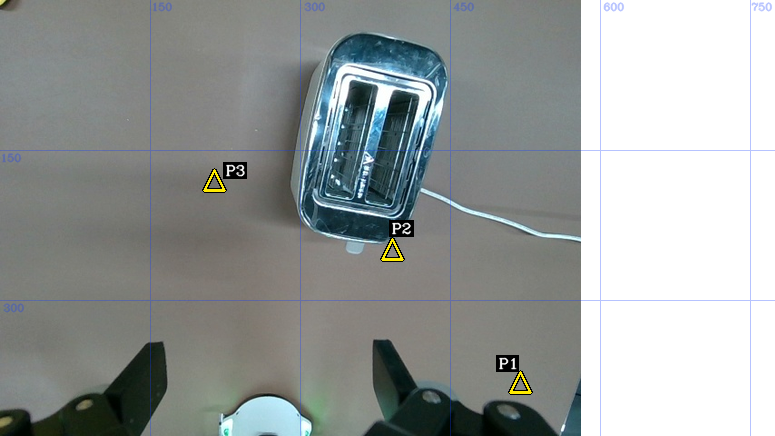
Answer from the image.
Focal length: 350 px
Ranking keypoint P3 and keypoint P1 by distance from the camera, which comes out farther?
Keypoint P1.
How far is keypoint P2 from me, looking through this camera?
0.658 m.
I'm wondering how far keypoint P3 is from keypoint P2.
0.348 m.
